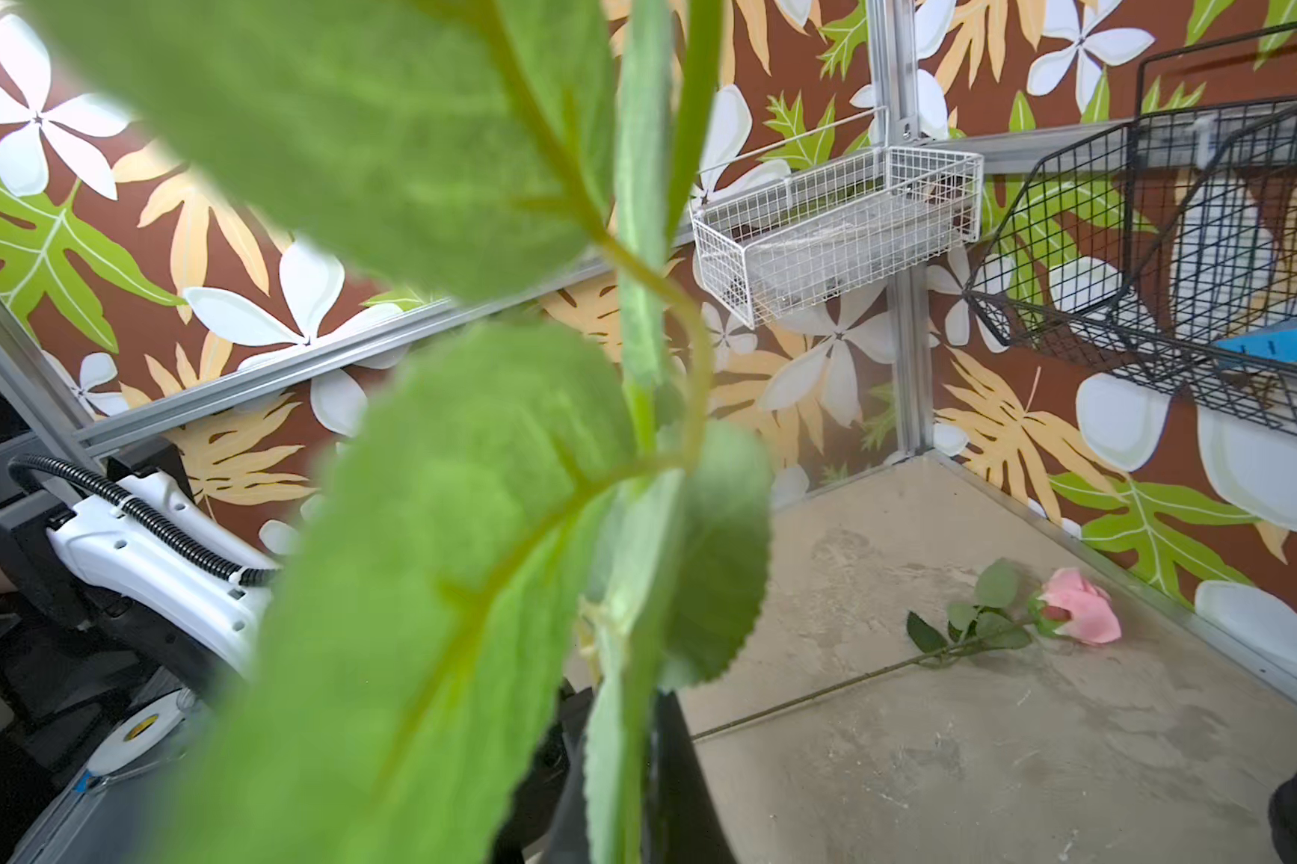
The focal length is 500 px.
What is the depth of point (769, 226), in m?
0.631
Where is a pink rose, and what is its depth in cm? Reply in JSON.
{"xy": [1074, 607], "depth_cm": 45.0}
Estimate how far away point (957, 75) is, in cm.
54.3
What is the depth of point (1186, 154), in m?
0.352
